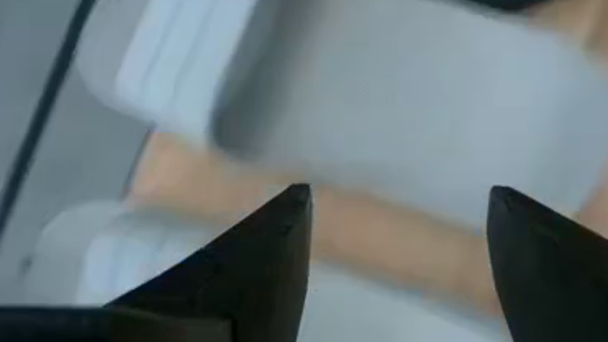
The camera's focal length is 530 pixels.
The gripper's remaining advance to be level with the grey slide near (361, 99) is 0.112 meters.
